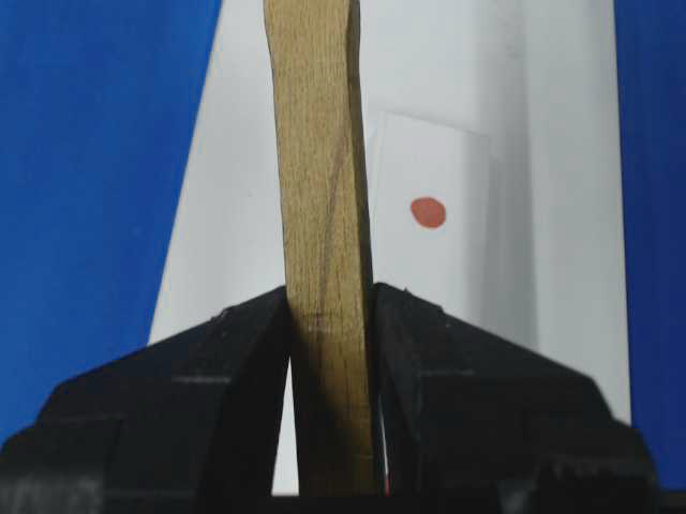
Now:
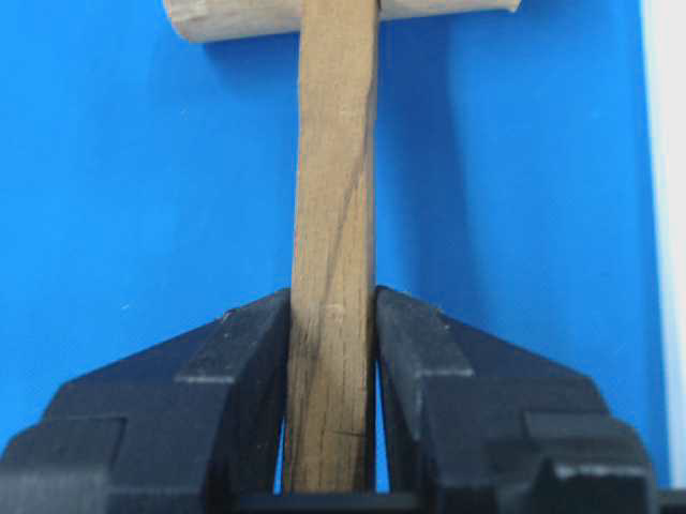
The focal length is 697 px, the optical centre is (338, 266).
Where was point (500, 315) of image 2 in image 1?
[28, 371]
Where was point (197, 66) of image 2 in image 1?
out of view
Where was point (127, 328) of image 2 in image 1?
out of view
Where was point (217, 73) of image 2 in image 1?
out of view
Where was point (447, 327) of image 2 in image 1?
on the gripper
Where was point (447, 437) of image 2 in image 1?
on the gripper
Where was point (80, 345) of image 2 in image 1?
out of view
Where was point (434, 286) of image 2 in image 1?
out of view
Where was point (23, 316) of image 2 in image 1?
out of view
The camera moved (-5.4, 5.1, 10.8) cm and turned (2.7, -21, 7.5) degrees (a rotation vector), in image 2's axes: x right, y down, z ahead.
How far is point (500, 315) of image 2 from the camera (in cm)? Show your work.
Match in image 1: (28, 371)
Lens distortion: small
Without the rotation = (28, 371) rotated by (-2.7, 21, -7.5) degrees = (316, 416)
Shift in x = 316 − 500 = -184 px
Pixels from centre = 316 − 338 = -22 px
Depth = (focal length × move right − pixels from centre × move ahead) / shift = (697 × (-5.4) − (-22) × 10.8) / (-184) = (-3763.8 − (-237.6)) / (-184) = -3526.2 / (-184) = 19.2 cm
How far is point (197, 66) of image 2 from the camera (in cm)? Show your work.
Match in image 1: out of view, so can't triangulate
Depth ≈ 24.1 cm
